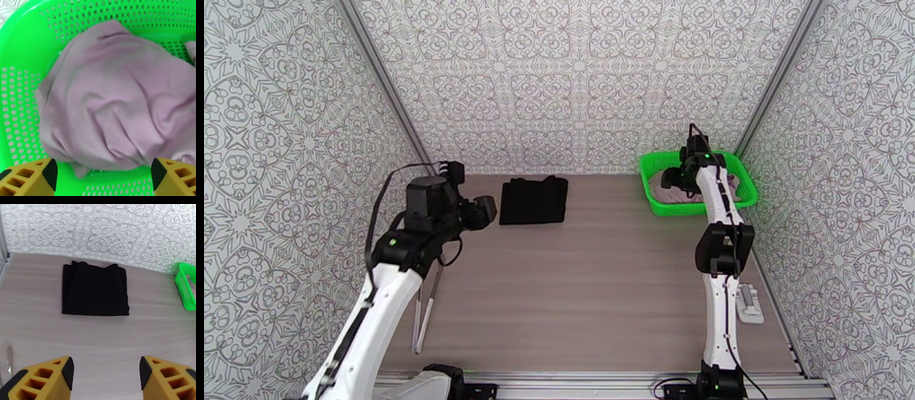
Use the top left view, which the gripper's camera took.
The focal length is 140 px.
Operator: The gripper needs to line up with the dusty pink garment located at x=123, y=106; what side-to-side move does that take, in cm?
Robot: 1.7 cm right
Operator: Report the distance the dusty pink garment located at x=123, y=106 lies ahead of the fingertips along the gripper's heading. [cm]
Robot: 7.9 cm
